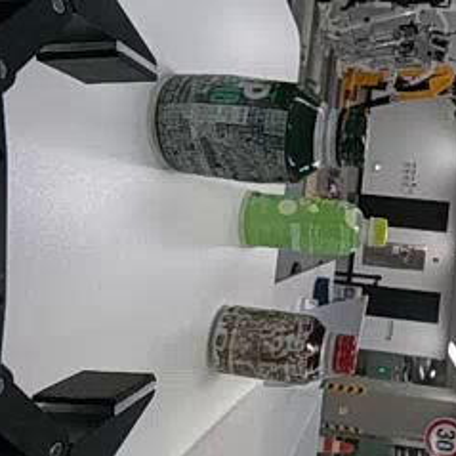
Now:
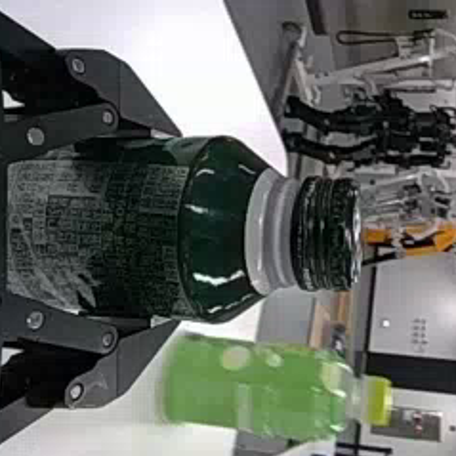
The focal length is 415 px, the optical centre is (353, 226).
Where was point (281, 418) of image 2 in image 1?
[320, 243]
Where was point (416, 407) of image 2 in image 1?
[404, 242]
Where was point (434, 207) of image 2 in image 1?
[430, 49]
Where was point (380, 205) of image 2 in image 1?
[375, 46]
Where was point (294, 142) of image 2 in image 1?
out of view
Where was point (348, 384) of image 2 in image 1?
[361, 223]
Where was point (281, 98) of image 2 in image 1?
out of view
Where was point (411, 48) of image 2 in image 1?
out of view
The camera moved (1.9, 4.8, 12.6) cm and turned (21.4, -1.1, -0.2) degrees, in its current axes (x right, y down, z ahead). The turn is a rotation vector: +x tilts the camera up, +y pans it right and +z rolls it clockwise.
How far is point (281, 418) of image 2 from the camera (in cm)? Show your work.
Match in image 1: (320, 243)
Lens distortion: small
Without the rotation = (320, 243) rotated by (-21.4, 1.1, 0.2) degrees = (325, 408)
Shift in x = 325 - 281 = 44 px
Pixels from centre = 325 - 353 = -28 px
Depth = (focal length * move right - pixels from centre * move ahead) / shift = (415 * 1.9 - (-28) * 12.6) / 44 = (788.5 - (-352.8)) / 44 = 1141.3 / 44 = 25.9 cm
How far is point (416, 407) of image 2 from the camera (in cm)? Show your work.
Match in image 1: (404, 242)
Lens distortion: small
Without the rotation = (404, 242) rotated by (-21.4, 1.1, 0.2) degrees = (417, 408)
Shift in x = 417 - 416 = 1 px, too small to triangulate
Depth ~ 680.4 cm
